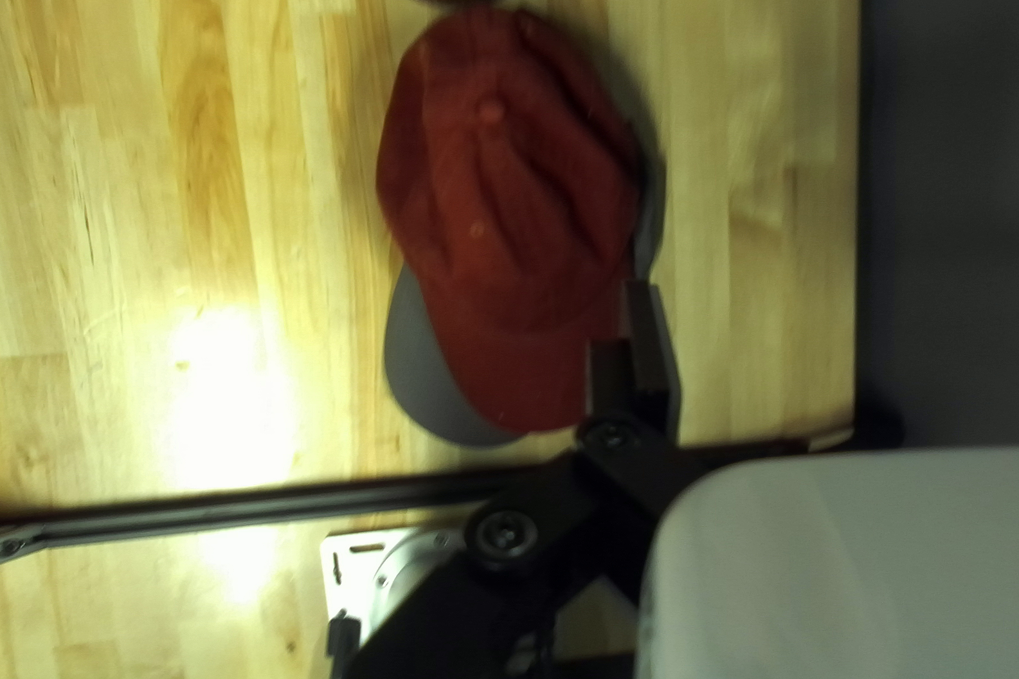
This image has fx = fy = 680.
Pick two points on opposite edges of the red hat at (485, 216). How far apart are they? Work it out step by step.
Real span: about 16.3 cm
Edges: (380, 202), (630, 236)
Apparent span = sqrt((630 - 380)^2 + (236 - 202)^2) = 252 px
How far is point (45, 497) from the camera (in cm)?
51.8
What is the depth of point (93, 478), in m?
0.520
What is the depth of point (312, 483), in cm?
54.2
